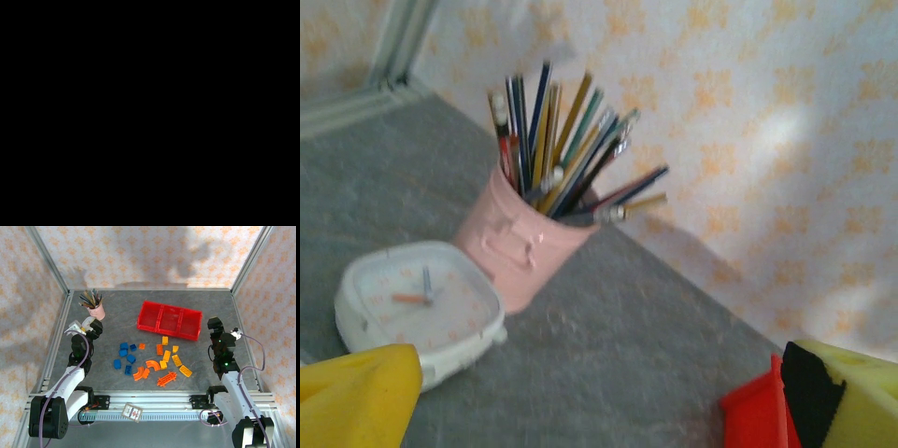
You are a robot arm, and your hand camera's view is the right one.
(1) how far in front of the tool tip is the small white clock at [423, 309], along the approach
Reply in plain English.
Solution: Approx. 4.8 inches.
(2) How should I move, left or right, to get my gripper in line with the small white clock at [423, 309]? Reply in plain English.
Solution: For the small white clock at [423, 309], it's left.
